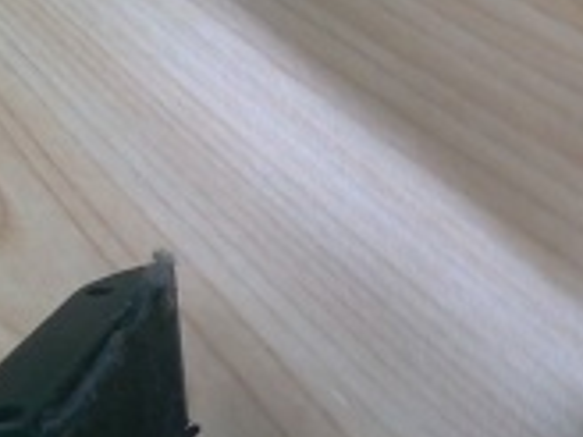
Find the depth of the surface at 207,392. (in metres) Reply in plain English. The camera sees the surface at 207,392 at a depth of 0.124 m.
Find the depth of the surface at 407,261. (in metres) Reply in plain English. The camera sees the surface at 407,261 at a depth of 0.133 m.
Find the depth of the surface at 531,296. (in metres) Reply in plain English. The camera sees the surface at 531,296 at a depth of 0.129 m.
